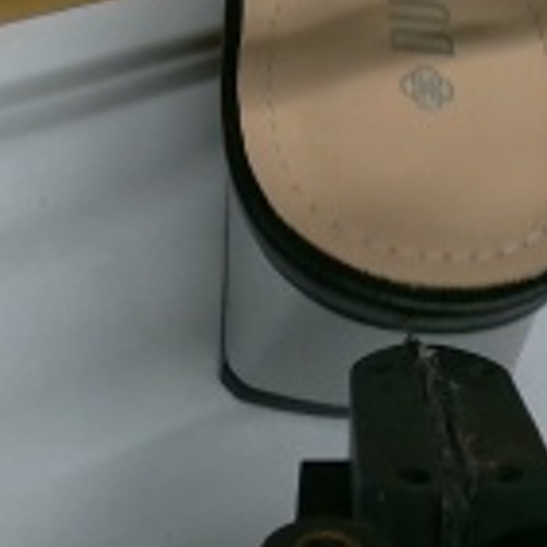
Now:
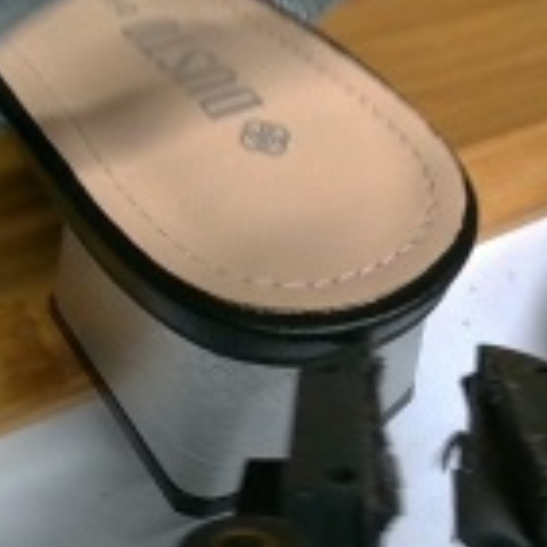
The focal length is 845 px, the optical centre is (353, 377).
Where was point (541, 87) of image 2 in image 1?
out of view
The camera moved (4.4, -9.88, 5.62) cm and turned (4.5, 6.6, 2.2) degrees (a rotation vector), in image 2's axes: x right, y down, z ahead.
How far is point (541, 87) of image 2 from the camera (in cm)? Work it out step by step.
Same point in image 1: out of view, so can't triangulate
Depth ≈ 22.3 cm
